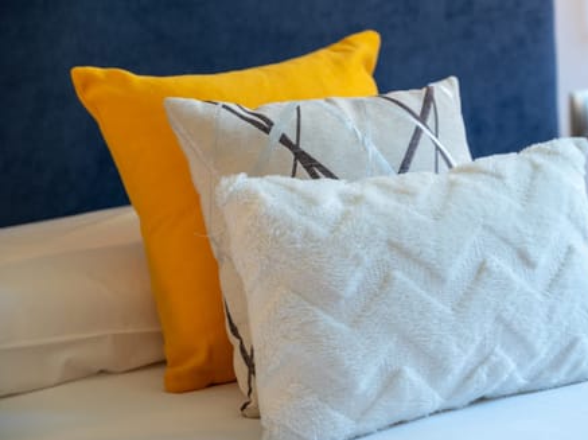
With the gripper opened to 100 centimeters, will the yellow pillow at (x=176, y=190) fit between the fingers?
yes
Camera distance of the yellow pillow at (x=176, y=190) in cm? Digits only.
202
